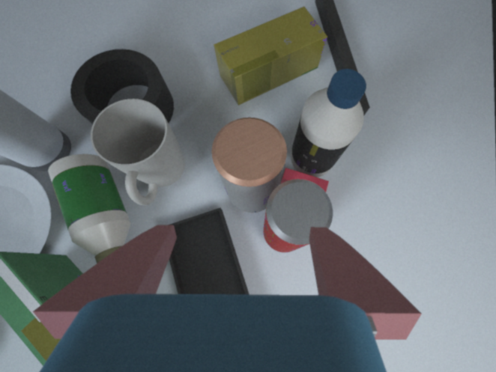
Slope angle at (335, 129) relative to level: 59 deg
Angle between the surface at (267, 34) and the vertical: 90 deg
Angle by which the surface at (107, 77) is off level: 90 deg
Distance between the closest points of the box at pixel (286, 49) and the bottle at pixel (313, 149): 87mm
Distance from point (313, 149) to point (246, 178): 95mm
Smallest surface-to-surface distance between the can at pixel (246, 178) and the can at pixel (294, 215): 10mm
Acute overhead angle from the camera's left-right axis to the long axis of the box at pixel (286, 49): 29 deg
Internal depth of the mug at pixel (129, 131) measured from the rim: 85mm
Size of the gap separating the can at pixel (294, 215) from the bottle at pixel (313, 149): 55mm
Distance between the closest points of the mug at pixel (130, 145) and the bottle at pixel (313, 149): 135mm
